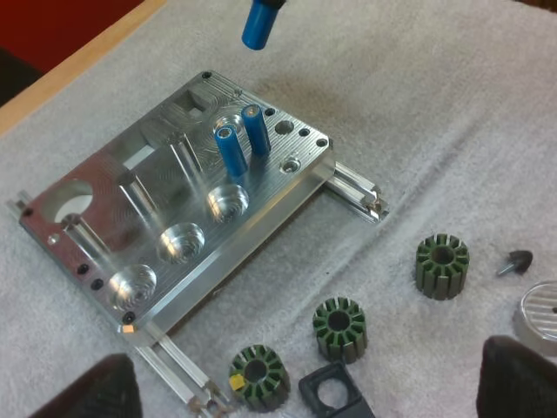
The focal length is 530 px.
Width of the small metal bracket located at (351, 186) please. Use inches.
~1.1 inches
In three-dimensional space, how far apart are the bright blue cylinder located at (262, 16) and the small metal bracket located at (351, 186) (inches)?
~7.6 inches
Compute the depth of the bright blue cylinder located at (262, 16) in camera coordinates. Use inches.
~13.4 inches
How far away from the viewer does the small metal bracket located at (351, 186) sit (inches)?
~19.2 inches
